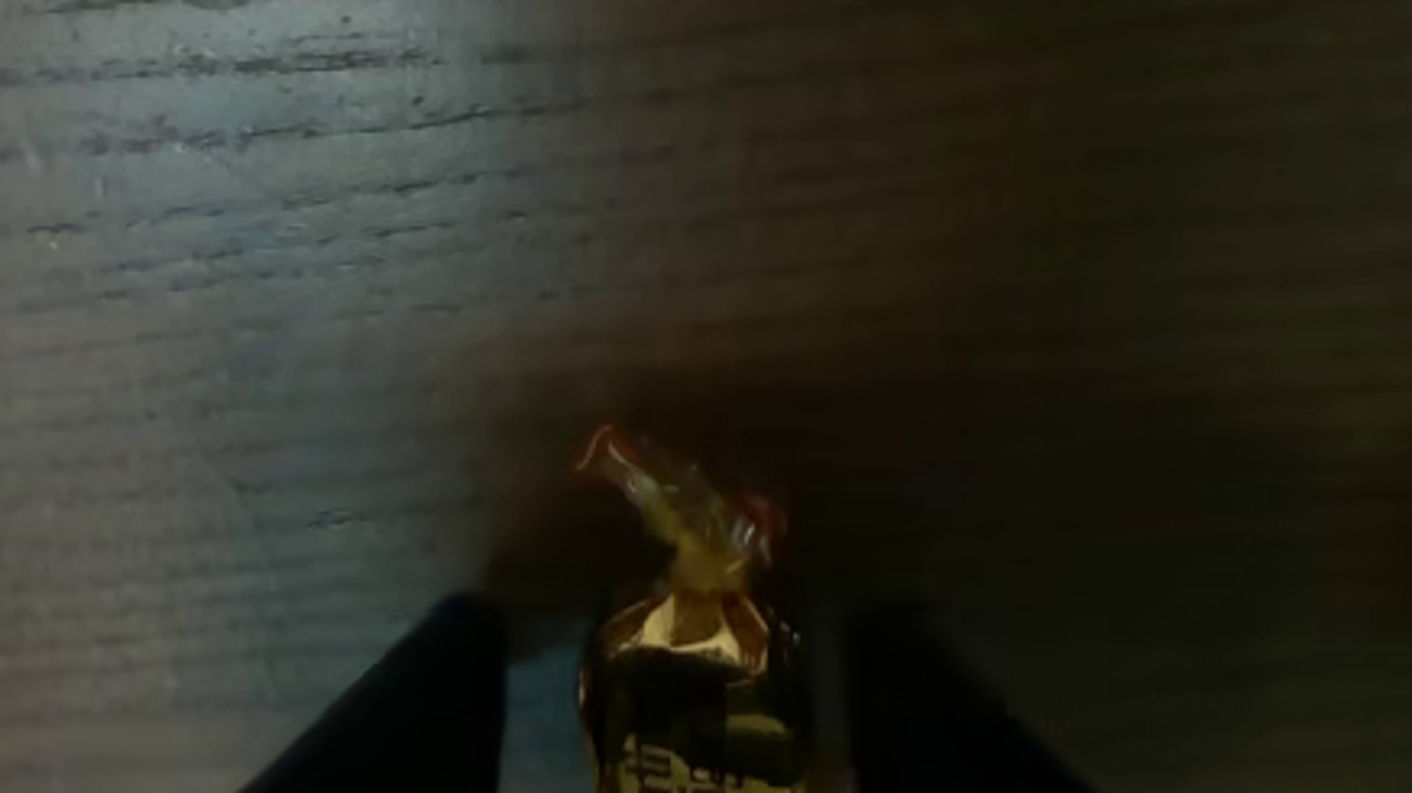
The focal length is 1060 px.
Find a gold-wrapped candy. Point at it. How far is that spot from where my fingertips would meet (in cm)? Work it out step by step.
Where the fingertips would meet: pixel (693, 598), depth ≈ 9.9 cm
Gold-wrapped candy: pixel (691, 681), depth ≈ 8.1 cm
Ahead = object depth − fingertip depth = 8.1 − 9.9 = -1.8 cm
Right of the fingertips ≈ 0.0 cm
Down from the fingertips ≈ 0.1 cm
Distance = √(ahead² + right² + down²) = √((-1.8)² + 0.0² + 0.1²) = 1.8 cm
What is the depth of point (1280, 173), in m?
0.093
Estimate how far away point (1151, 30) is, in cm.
8.9
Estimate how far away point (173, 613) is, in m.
0.102
